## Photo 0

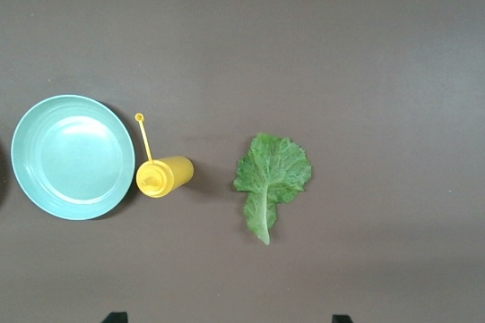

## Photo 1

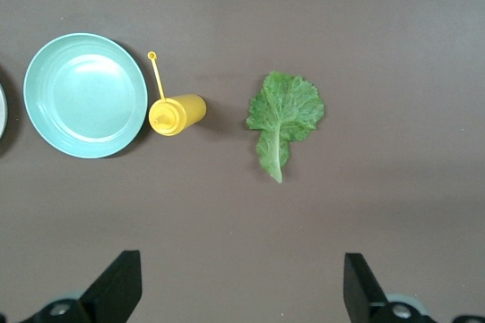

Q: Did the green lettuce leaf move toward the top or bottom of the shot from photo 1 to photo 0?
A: bottom
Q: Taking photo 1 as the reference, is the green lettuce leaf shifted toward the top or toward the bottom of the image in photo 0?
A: toward the bottom
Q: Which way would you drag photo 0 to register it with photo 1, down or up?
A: up
